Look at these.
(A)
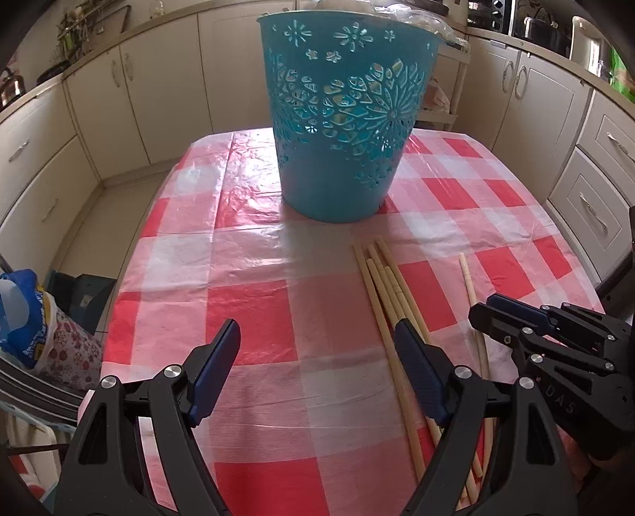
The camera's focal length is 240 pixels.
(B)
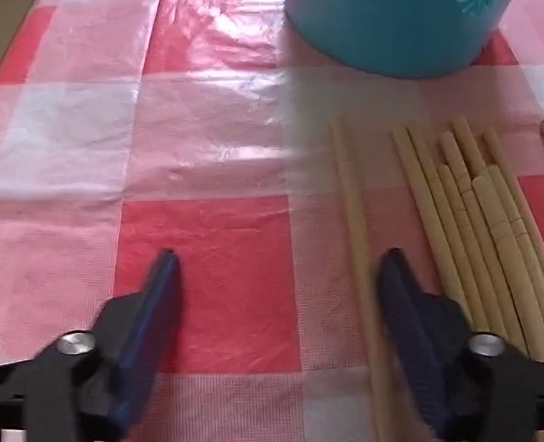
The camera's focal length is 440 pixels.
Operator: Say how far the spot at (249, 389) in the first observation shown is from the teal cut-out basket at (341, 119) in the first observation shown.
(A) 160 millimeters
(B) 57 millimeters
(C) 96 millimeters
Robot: A
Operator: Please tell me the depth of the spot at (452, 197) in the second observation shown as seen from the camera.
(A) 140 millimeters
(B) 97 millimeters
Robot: A
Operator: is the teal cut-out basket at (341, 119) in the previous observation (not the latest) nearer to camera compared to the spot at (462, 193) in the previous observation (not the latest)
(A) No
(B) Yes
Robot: B
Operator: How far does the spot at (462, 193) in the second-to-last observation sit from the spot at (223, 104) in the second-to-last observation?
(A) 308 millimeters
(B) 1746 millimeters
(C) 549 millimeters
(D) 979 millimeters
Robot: D
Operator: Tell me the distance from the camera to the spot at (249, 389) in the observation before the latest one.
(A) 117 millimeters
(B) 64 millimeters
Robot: A
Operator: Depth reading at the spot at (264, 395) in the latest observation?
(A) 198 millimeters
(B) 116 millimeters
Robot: B
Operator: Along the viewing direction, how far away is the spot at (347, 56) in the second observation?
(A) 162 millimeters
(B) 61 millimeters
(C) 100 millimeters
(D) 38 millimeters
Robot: A
